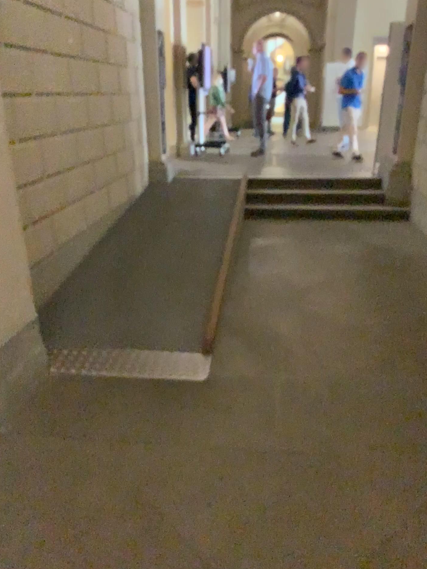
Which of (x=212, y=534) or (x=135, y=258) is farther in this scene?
(x=135, y=258)

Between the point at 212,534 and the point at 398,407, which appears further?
the point at 398,407

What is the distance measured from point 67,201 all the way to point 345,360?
247 centimetres

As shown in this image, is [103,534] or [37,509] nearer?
[103,534]

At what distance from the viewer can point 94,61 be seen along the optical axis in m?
4.28

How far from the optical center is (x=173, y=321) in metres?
3.16

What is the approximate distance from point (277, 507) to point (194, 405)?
2.39ft

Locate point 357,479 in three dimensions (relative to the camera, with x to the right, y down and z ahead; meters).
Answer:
(0.59, 0.80, 1.95)

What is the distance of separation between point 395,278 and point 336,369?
1632 mm

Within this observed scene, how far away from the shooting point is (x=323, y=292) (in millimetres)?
3749

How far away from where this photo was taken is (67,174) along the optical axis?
3761 mm

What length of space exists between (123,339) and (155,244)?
154 centimetres

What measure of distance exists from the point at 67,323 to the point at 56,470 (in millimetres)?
1305

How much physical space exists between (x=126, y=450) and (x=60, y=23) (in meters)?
3.13

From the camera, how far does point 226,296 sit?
3647mm

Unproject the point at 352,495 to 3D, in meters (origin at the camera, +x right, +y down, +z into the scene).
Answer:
(0.55, 0.83, 1.87)

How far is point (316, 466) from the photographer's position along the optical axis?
2.02 m

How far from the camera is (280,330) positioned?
10.3 feet

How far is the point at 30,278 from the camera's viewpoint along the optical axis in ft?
11.0

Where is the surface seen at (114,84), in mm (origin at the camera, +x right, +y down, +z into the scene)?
(-1023, -2082, 4873)

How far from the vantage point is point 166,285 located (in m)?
3.63

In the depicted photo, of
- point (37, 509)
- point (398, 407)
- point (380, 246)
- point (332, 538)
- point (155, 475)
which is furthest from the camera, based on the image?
point (380, 246)

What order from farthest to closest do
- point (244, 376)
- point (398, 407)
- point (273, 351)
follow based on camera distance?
point (273, 351)
point (244, 376)
point (398, 407)
